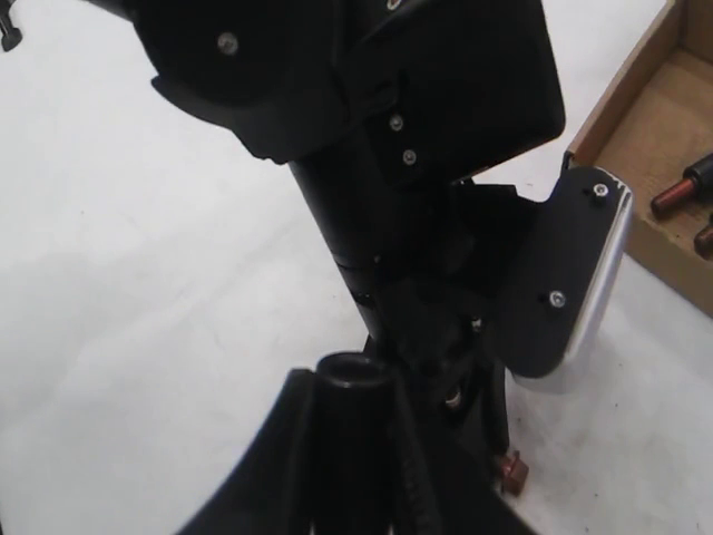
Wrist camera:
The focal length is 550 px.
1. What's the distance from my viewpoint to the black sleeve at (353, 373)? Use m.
0.10
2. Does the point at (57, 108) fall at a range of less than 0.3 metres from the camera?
Nope.
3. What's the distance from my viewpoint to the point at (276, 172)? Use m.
0.38
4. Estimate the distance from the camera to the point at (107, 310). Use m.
0.37
